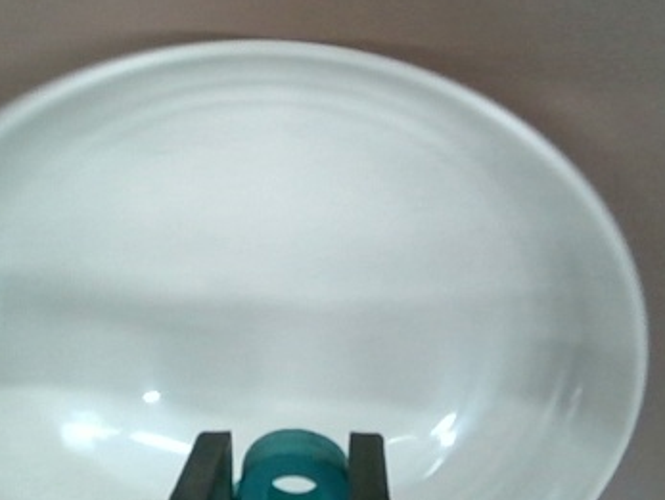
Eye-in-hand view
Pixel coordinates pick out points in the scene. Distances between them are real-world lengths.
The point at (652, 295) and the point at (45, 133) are 16.9 cm apart.
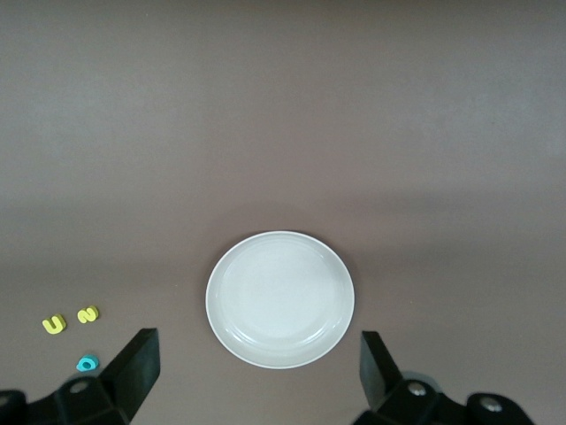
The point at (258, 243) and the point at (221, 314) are 11.3 cm apart.
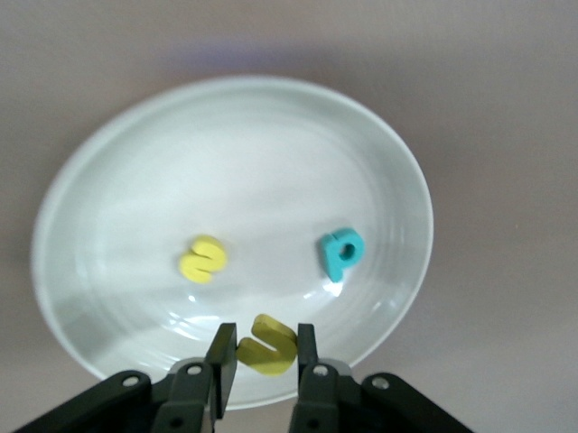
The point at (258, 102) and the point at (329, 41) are 4.4 cm apart.
